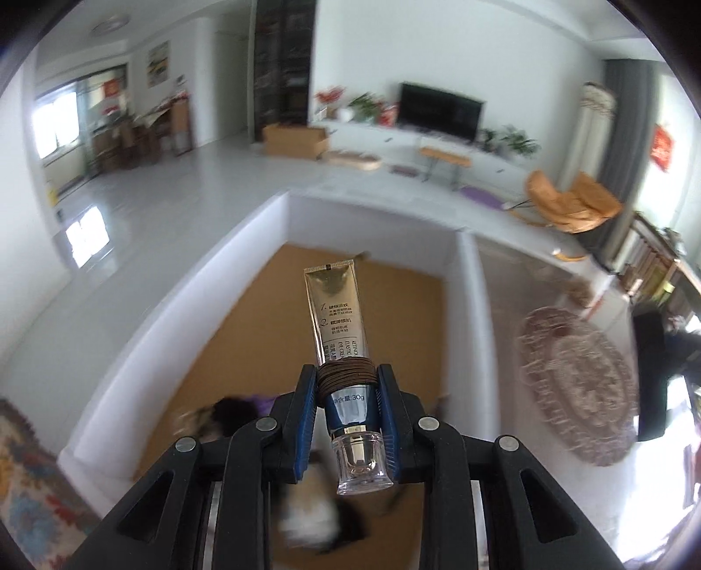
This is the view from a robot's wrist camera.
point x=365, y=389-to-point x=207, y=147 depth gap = 2.94m
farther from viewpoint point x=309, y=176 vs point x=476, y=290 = point x=309, y=176
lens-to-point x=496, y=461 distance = 0.06m
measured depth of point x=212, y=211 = 1.70m
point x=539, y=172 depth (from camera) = 1.56m
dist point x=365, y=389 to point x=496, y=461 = 0.06m
